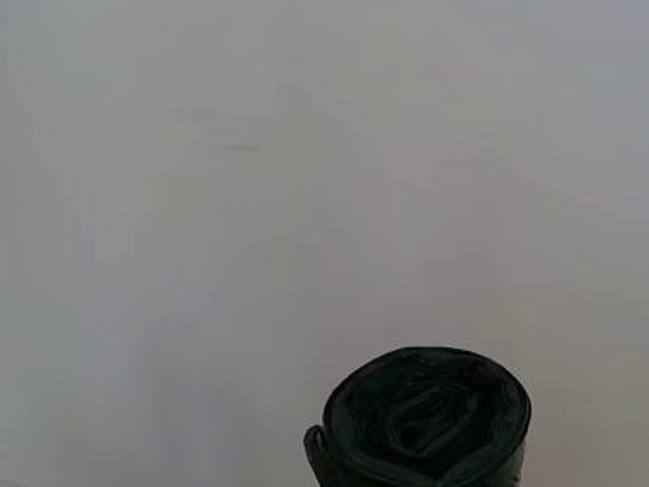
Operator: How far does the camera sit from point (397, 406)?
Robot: about 13.1 centimetres
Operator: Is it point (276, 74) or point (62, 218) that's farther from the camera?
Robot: point (62, 218)
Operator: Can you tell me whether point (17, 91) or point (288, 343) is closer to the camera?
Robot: point (288, 343)
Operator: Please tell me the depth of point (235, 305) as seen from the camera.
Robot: about 54.2 centimetres
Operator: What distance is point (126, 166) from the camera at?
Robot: about 56.7 centimetres
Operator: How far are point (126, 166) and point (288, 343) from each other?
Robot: about 19.7 centimetres
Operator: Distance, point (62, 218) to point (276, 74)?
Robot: about 25.4 centimetres
